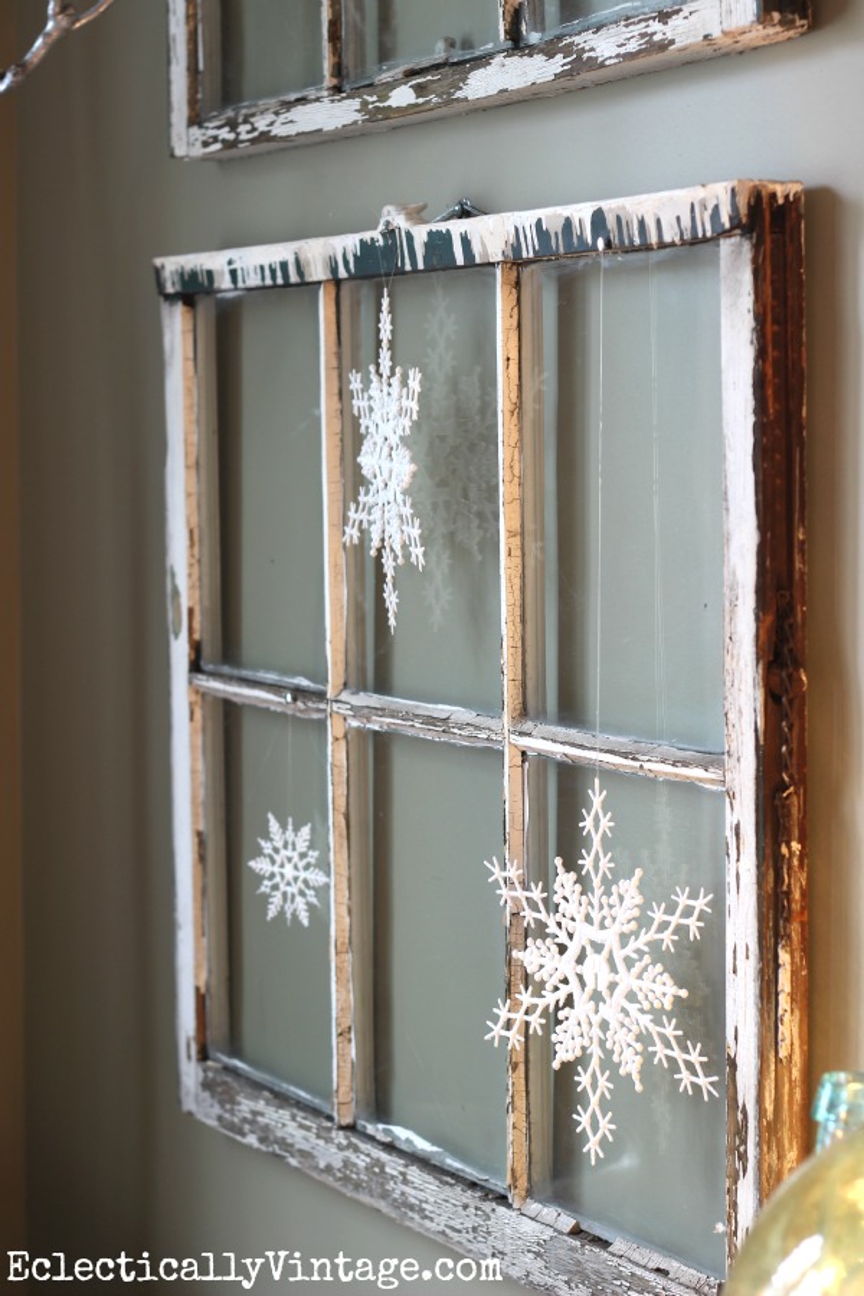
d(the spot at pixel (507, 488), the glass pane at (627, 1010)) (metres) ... 0.3
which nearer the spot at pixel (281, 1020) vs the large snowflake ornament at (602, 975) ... large snowflake ornament at (602, 975)
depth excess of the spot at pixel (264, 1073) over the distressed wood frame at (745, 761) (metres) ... 0.4
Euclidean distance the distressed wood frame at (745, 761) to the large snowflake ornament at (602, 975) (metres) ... 0.2
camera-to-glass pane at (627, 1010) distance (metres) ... 1.5
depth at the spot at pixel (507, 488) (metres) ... 1.5
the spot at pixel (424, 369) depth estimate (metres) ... 1.6
